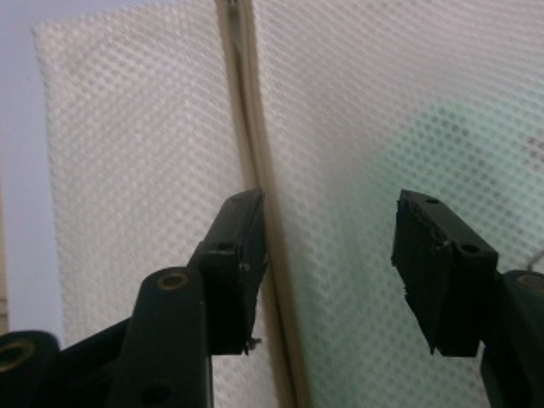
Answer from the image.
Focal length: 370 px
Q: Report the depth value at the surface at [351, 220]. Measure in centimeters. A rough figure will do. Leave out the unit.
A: 14
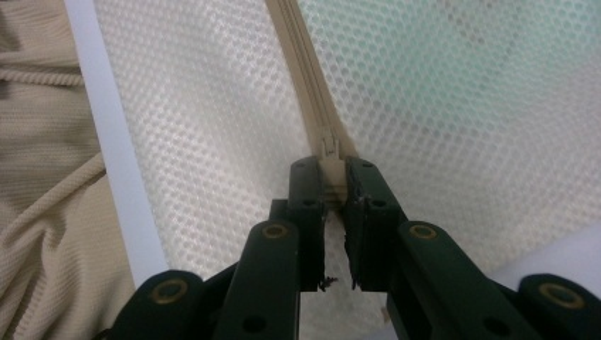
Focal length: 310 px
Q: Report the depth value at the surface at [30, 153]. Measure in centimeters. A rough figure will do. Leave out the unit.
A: 21
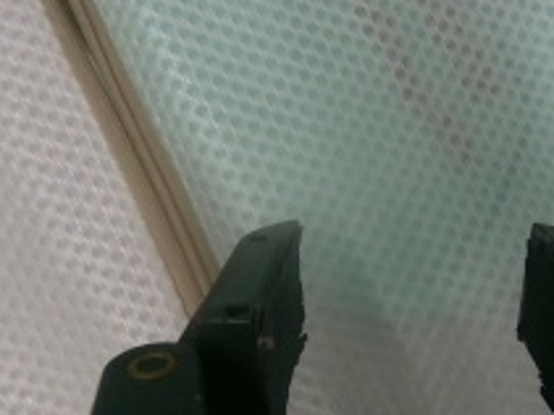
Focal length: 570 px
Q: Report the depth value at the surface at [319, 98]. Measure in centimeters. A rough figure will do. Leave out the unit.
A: 16
